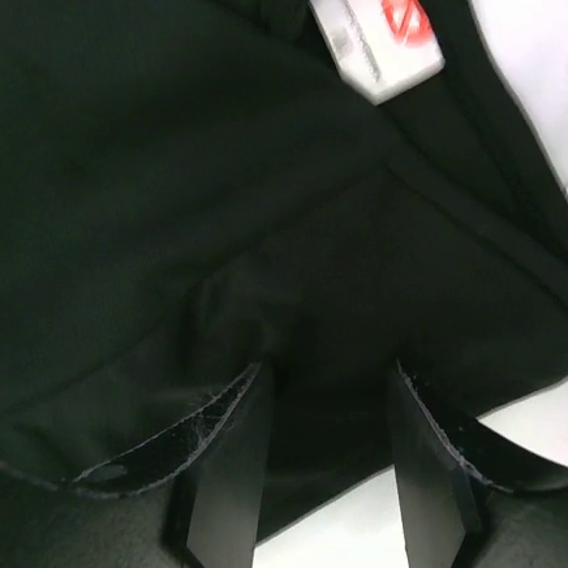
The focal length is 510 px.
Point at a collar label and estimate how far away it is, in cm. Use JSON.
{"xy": [375, 35], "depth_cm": 12.5}
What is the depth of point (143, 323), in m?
0.141
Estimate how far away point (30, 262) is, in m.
0.136
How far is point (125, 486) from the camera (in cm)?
6.4
